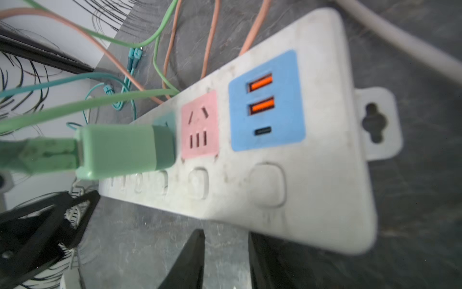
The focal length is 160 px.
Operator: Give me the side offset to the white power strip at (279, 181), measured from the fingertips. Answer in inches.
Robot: Right by 0.8 inches.
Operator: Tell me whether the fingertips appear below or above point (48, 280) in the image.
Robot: Above.
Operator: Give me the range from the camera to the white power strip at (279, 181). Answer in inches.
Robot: 2.4 inches.
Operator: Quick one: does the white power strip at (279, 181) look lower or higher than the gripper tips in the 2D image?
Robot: Higher.
